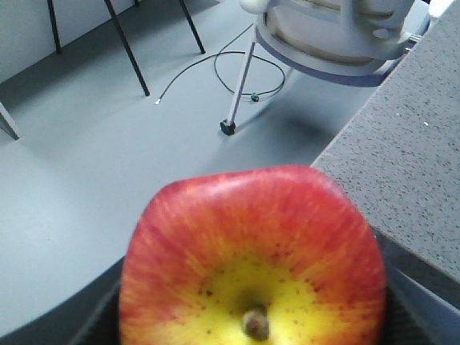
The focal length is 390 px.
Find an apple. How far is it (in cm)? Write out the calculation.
Position in the image: (255, 282)
Edges: (122, 275), (384, 275)
Apparent size = 384 - 122 = 262 px
Actual size ≈ 5.8 cm
Distance = focal length × actual size / apparent size = 390 × 5.8 / 262 = 8.6 cm
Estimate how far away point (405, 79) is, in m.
0.474
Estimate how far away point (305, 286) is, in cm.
8.6
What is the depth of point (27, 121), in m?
1.534
